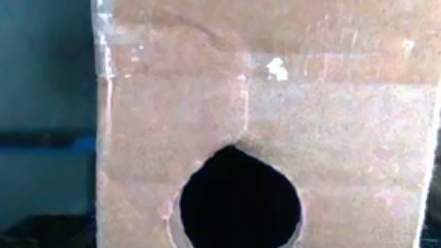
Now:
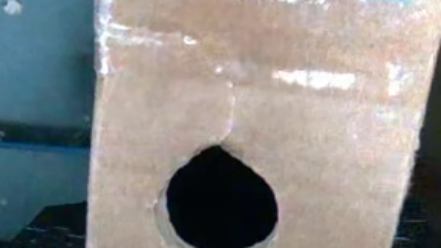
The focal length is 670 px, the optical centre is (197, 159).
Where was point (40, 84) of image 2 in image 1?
[11, 94]
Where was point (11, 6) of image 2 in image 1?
out of view
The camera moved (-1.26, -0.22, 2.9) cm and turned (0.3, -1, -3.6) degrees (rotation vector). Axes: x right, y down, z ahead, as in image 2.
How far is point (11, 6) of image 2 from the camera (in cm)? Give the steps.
Same point in image 1: out of view, so can't triangulate
Depth by eye: about 26.7 cm
